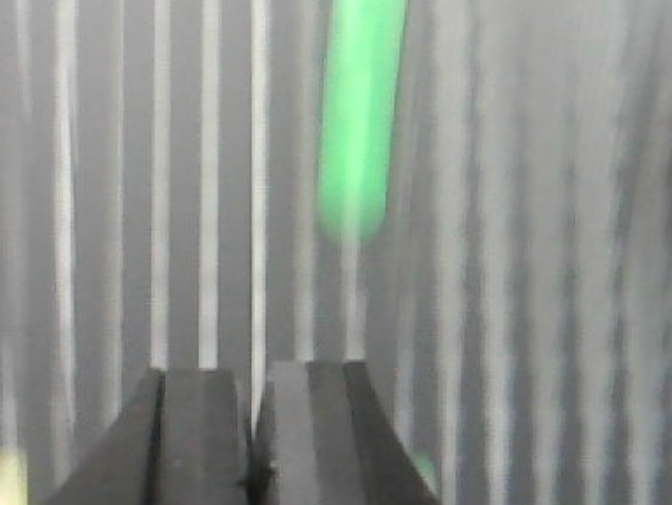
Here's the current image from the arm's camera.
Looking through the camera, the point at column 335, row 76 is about 0.28 metres away.
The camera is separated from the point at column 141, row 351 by 0.30 metres.
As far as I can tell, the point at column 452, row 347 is 0.30 metres from the camera.
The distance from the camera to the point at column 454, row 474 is 0.31 metres.
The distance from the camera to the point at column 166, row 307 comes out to 0.29 metres.
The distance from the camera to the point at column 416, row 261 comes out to 0.29 metres.
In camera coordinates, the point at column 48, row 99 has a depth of 0.27 metres.
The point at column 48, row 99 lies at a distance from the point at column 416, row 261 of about 0.13 metres.
